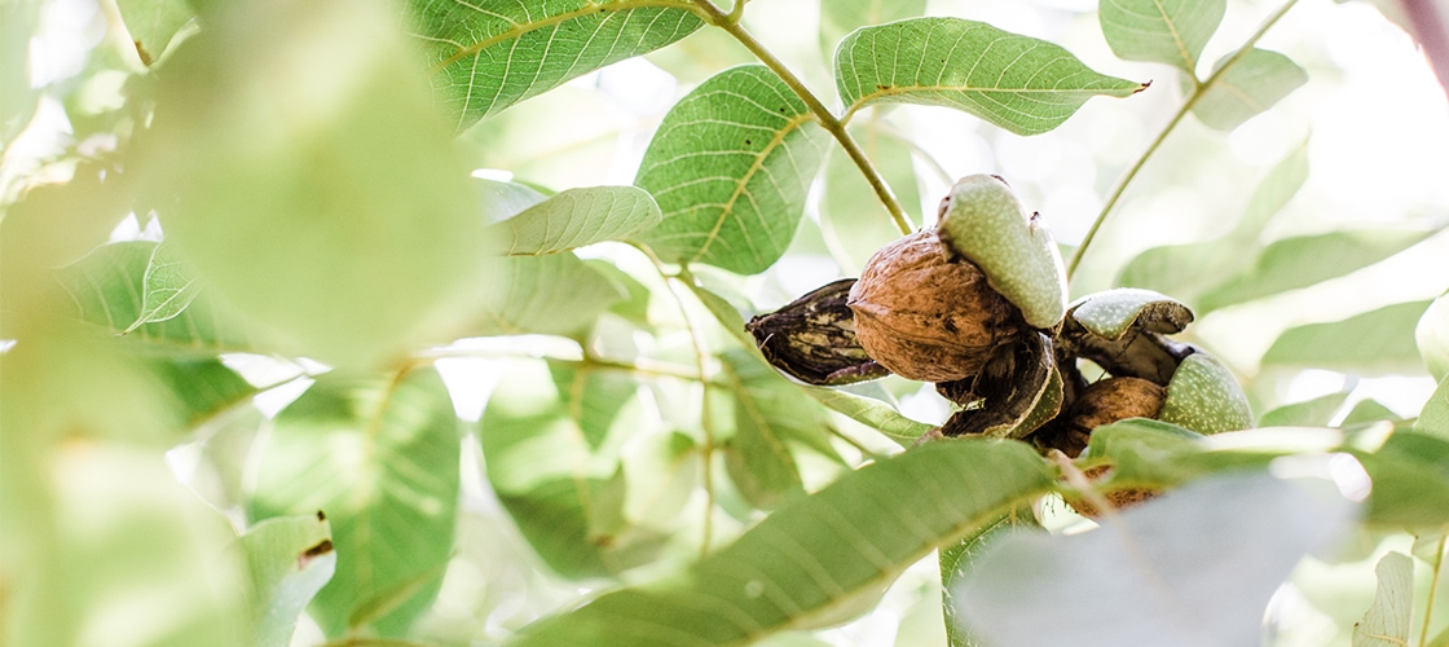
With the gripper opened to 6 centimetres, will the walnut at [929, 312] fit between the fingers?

yep

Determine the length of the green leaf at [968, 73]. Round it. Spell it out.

seven centimetres

